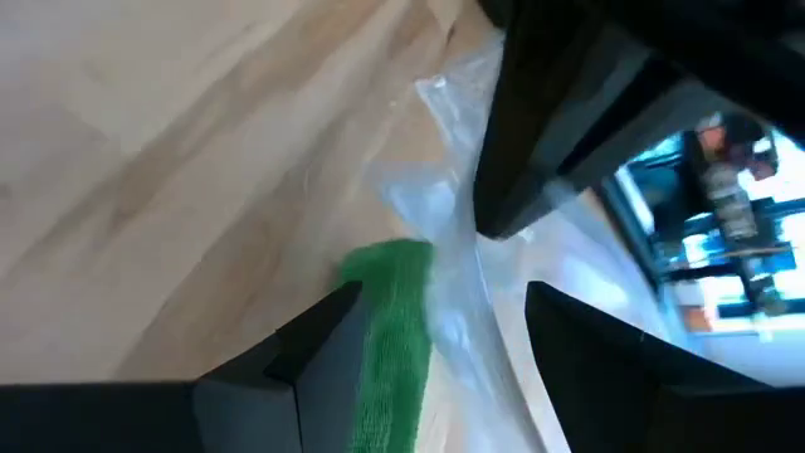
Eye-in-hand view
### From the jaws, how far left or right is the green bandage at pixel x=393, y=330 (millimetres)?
Approximately 18 mm left.

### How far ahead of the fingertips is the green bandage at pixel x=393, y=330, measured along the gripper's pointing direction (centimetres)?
About 5.8 cm.

